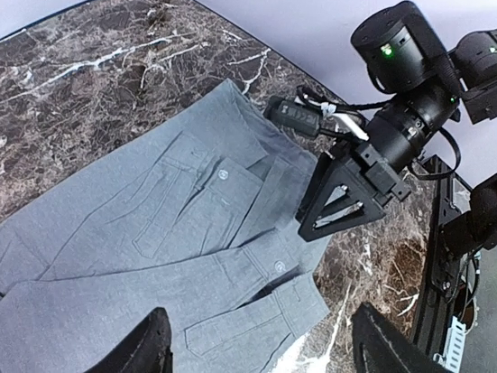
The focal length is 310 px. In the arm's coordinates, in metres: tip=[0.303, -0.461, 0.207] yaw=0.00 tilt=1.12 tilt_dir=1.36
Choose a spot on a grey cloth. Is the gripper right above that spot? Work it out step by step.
Grey cloth: pixel (161, 223)
Going straight down, the gripper lands at: (175, 343)
Error right in the picture ≈ -0.025 m
Error up in the picture ≈ 0.112 m
Picture right, in the arm's axes = (cos(yaw), sin(yaw)) = (cos(0.00), sin(0.00)) = (1.000, 0.000)
Picture up, in the arm's axes = (-sin(yaw), cos(yaw)) = (0.000, 1.000)
Move = error right × picture right + error up × picture up = -0.025 × (1.000, 0.000) + 0.112 × (0.000, 1.000) = (-0.025, 0.112) m
Target = tip + move = (0.303, -0.461) + (-0.025, 0.112) = (0.278, -0.349) m
Distance to move = √((-0.025)² + 0.112²) = 0.115 m
Lined up (within 0.02 m)? 0.115 ≥ 0.02, so no
